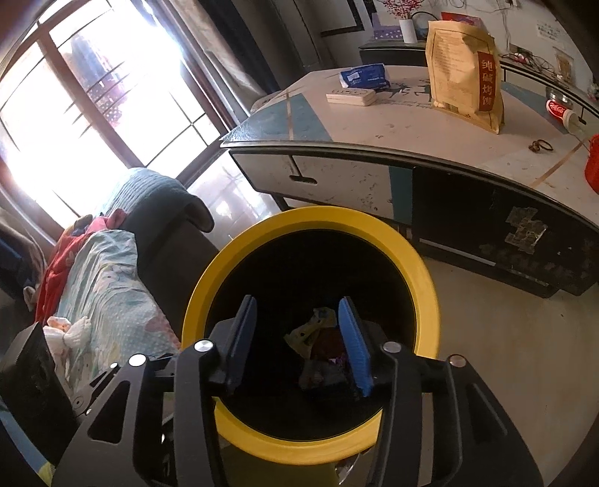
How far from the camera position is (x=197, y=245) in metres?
0.860

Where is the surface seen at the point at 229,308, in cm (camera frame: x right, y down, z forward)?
(-8.9, 8.1, 28.6)

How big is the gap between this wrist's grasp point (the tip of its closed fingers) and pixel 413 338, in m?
0.122

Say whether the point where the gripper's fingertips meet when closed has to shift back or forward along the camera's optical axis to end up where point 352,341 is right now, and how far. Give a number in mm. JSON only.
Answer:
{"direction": "back", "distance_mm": 38}

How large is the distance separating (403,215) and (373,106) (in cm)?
31.7

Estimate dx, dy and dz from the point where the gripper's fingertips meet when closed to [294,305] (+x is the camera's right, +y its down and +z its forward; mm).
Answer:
(-6, 68, 270)

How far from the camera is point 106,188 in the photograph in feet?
4.104

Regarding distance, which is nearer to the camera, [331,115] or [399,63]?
[331,115]

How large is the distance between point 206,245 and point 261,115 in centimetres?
55.8

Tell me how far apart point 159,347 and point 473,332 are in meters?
0.759

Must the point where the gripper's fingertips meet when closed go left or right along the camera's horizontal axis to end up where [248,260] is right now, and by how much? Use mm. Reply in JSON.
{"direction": "left", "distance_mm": 65}

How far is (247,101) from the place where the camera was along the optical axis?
1.551m

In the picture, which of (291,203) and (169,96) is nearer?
(291,203)

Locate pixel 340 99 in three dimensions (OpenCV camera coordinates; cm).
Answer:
(13.0, -44.7, 59.2)

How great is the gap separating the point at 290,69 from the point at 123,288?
2103 millimetres

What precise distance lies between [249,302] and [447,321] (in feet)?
2.255

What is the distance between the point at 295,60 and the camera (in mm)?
1510

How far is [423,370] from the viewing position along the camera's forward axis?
0.222 feet

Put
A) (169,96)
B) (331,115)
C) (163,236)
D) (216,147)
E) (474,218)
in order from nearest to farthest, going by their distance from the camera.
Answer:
(474,218)
(331,115)
(163,236)
(169,96)
(216,147)

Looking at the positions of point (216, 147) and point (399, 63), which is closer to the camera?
point (399, 63)

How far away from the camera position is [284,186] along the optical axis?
803 mm

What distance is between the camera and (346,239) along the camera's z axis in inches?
10.11

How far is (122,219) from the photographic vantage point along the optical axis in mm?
645

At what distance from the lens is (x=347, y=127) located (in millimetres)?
508

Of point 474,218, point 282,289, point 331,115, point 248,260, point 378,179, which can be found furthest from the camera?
point 331,115

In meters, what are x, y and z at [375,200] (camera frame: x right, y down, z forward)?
(0.213, -0.124, 0.595)

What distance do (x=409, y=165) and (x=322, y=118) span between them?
303mm
